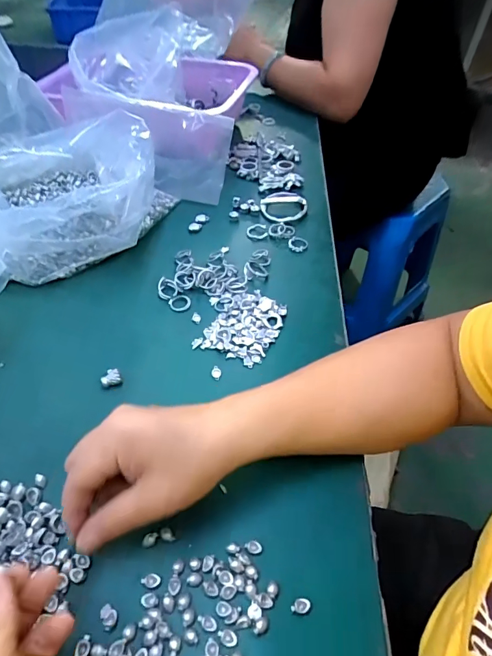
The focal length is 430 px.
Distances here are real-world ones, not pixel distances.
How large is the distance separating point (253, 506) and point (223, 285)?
0.753ft

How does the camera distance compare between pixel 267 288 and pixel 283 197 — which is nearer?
pixel 267 288

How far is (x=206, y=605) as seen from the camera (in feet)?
0.84

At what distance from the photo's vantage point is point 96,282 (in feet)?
1.52

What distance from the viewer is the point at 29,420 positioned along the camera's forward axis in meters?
0.34

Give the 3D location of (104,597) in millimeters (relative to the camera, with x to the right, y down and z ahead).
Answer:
(-86, 164, 260)

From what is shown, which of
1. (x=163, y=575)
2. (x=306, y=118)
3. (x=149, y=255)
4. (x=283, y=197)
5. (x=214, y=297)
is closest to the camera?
(x=163, y=575)

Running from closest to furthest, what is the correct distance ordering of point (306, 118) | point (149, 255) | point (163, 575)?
point (163, 575)
point (149, 255)
point (306, 118)

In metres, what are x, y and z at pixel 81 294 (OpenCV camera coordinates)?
(-0.171, -0.035, 0.442)

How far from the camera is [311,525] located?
288mm

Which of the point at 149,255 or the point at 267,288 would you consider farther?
the point at 149,255

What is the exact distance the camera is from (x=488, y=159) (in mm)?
1680

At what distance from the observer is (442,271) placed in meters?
1.50

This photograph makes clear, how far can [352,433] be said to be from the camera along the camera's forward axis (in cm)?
29.2

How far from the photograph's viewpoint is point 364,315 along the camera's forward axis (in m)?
1.10

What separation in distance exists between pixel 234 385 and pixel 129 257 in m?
0.22

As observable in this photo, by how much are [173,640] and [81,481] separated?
105 millimetres

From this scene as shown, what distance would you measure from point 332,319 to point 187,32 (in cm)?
53.7

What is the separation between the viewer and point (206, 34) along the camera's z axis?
0.66 m

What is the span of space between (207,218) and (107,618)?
1.371 ft

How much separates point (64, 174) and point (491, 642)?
54.7 centimetres

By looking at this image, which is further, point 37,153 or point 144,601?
point 37,153

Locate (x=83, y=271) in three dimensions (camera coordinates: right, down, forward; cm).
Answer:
(-17.8, -6.2, 46.8)
